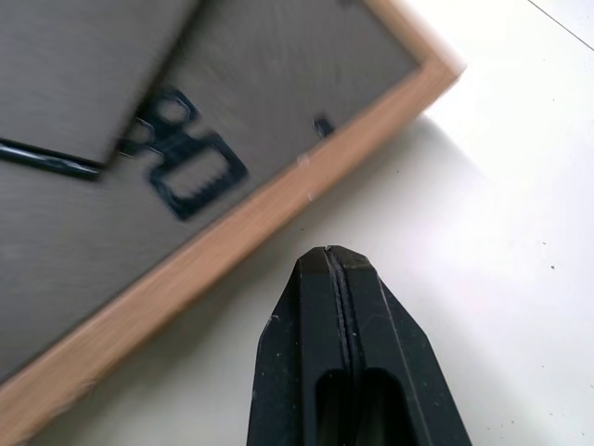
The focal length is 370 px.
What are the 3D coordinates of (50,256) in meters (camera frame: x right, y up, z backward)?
(-0.055, -0.008, -0.082)

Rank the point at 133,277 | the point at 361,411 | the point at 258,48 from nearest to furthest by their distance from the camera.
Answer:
the point at 361,411 < the point at 133,277 < the point at 258,48

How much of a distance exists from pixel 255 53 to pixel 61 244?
7.9 cm

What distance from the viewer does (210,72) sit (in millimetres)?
109

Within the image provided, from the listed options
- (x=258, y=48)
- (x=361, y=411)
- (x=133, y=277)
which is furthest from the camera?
(x=258, y=48)

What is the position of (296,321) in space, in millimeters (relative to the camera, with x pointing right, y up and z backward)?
(1, -18, -68)

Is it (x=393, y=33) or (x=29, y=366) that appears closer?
(x=29, y=366)

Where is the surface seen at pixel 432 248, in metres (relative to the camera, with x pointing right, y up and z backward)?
(0.049, -0.009, -0.129)

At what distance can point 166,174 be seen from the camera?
0.095 meters

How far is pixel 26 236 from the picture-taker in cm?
8.4

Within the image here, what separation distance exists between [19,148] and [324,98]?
0.277 ft

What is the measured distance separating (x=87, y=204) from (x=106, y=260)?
0.048 feet

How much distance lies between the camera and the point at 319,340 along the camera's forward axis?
0.061m

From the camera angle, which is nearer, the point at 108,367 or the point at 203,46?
the point at 108,367

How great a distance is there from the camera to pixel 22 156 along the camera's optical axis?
0.300ft

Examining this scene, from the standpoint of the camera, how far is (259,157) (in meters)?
0.104

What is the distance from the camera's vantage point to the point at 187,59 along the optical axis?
0.109 meters

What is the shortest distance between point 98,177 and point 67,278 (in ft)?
0.084

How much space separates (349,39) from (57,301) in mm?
115

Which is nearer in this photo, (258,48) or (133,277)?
(133,277)

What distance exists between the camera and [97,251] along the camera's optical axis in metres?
0.084

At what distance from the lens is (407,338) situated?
2.63 inches

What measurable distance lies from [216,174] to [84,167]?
0.107ft
